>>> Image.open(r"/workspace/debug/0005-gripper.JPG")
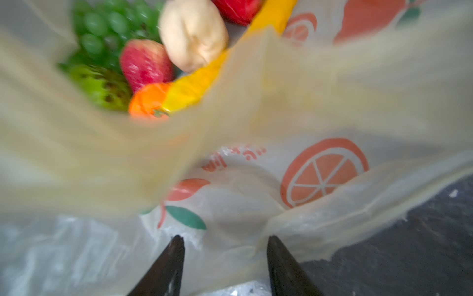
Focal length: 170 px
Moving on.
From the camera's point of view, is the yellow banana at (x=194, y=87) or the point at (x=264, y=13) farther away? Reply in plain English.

Of the point at (x=264, y=13) and the yellow banana at (x=194, y=87), the one sitting further away is the point at (x=264, y=13).

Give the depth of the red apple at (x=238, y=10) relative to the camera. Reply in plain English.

From the lens, the red apple at (x=238, y=10) is about 17.9 centimeters away.

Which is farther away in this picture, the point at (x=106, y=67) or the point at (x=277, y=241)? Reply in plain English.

Looking at the point at (x=106, y=67) and the point at (x=277, y=241), the one further back is the point at (x=106, y=67).

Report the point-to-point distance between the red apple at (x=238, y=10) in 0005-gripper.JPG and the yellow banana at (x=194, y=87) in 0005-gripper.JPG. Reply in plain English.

The real-world distance between the red apple at (x=238, y=10) in 0005-gripper.JPG and the yellow banana at (x=194, y=87) in 0005-gripper.JPG is approximately 10.9 centimeters.

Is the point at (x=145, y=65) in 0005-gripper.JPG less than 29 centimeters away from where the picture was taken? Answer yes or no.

yes

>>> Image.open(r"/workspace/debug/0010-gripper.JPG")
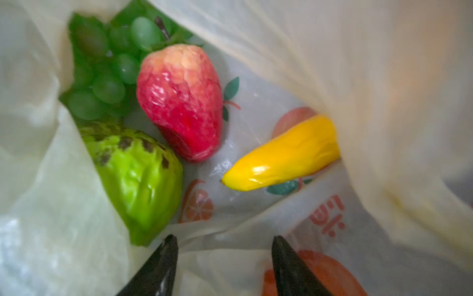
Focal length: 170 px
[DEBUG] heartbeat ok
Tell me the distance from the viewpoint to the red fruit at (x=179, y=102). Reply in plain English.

The red fruit at (x=179, y=102) sits 9.7 centimeters from the camera.

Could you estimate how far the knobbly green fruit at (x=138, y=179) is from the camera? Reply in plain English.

Relative to the camera, the knobbly green fruit at (x=138, y=179) sits at a depth of 7.6 centimeters.

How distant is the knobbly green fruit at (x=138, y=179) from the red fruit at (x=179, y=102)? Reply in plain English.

The actual distance between the red fruit at (x=179, y=102) and the knobbly green fruit at (x=138, y=179) is close to 4.6 centimeters.

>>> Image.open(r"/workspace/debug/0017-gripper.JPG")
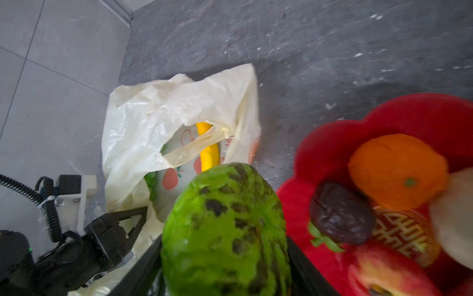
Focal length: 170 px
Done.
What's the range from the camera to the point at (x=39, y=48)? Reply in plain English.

The distance between the lens and the point at (x=39, y=48) is 44.0 centimeters.

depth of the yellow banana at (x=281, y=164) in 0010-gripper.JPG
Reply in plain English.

The yellow banana at (x=281, y=164) in 0010-gripper.JPG is at a depth of 10.1 centimeters.

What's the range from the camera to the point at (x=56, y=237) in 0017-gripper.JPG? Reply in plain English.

The point at (x=56, y=237) in 0017-gripper.JPG sits 21.3 centimeters from the camera.

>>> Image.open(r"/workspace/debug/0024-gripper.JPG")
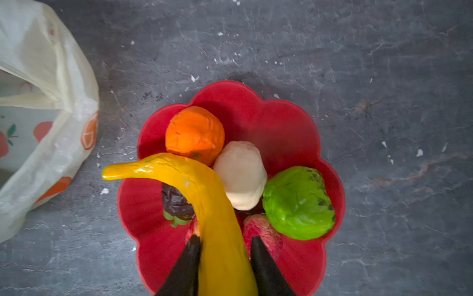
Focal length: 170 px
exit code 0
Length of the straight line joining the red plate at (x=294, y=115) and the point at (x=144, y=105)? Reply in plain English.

The real-world distance between the red plate at (x=294, y=115) and the point at (x=144, y=105) is approximately 21.6 centimeters.

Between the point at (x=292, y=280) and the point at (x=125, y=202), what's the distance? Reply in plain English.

The direct distance between the point at (x=292, y=280) and the point at (x=125, y=202) works out to 20.6 centimeters.

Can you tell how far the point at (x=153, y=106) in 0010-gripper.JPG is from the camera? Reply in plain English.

The distance from the camera to the point at (x=153, y=106) in 0010-gripper.JPG is 9.7 centimeters.

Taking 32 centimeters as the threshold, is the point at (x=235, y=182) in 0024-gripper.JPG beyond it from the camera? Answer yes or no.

no

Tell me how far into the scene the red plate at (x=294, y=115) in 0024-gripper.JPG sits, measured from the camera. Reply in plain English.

Looking through the camera, the red plate at (x=294, y=115) in 0024-gripper.JPG is about 19.5 centimeters away.

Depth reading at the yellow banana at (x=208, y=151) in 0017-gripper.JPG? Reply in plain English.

The picture puts the yellow banana at (x=208, y=151) in 0017-gripper.JPG at a depth of 28.6 centimeters.

